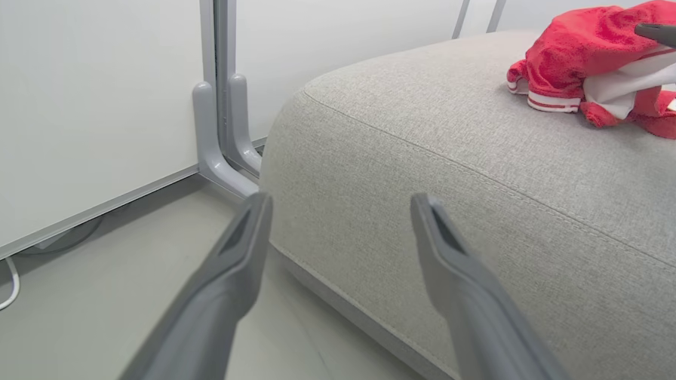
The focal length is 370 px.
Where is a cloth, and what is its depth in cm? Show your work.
Location: (592, 69)
Edge pixels: (605, 126), (626, 9)
Apparent size = √((626 − 605)² + (126 − 9)²) = 119 px
True size ≈ 12.1 cm
Depth = focal length × true size / apparent size = 370 × 12.1 / 119 = 37.6 cm
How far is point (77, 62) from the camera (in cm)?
47.6
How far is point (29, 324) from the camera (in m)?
0.49
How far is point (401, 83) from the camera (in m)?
0.45
